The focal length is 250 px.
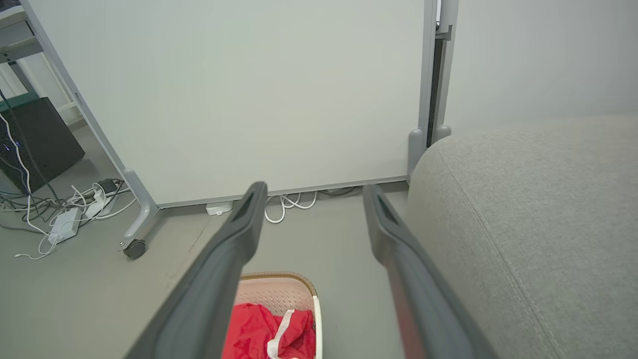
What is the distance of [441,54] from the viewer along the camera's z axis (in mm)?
606

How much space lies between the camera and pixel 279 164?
0.792m

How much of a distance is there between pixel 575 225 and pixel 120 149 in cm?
105.9

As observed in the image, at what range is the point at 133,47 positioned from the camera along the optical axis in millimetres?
606

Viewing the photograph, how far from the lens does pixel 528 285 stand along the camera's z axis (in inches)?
8.22

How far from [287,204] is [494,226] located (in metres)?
0.709

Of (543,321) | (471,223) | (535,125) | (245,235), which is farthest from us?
(535,125)

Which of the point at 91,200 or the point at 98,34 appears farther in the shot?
the point at 91,200

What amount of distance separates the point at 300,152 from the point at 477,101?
1.724 feet

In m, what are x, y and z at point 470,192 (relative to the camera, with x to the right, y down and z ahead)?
(0.205, 0.019, 0.322)

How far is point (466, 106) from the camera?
0.675 meters

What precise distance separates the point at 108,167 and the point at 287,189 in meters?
1.427

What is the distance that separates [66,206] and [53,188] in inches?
20.79

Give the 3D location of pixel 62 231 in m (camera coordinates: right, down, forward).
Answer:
(-1.057, 0.221, 0.959)

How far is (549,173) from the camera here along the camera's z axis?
289mm

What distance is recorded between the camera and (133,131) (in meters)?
0.737

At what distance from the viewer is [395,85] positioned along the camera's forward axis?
2.125 ft

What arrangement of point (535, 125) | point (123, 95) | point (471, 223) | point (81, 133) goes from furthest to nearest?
point (81, 133)
point (123, 95)
point (535, 125)
point (471, 223)

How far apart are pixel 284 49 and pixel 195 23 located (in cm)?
22.3

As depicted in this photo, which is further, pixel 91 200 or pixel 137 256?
pixel 91 200

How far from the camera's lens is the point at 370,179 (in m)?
0.813

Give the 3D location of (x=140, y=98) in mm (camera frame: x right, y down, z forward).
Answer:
(-505, -227, 679)

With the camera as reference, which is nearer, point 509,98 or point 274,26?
point 274,26
